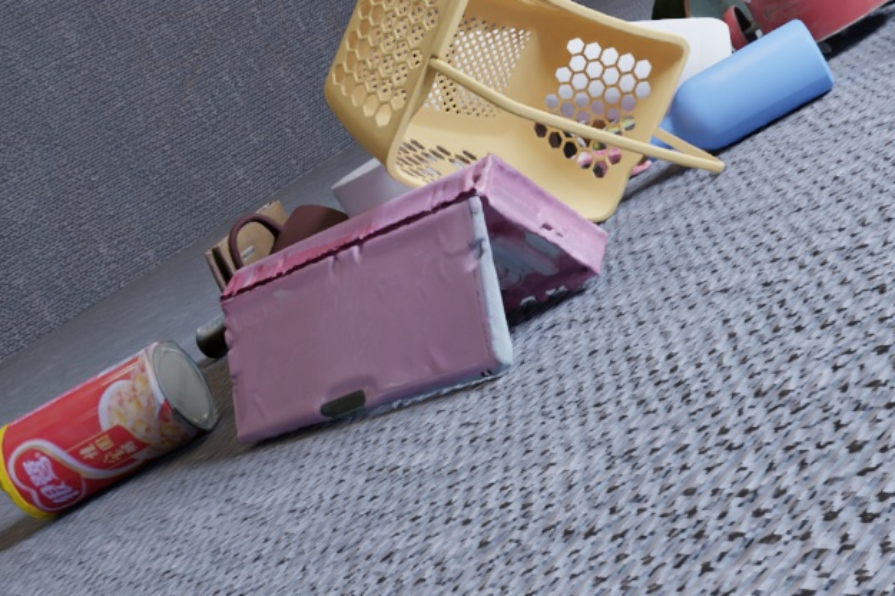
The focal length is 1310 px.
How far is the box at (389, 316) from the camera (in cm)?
69.2
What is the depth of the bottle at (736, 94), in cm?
80.4
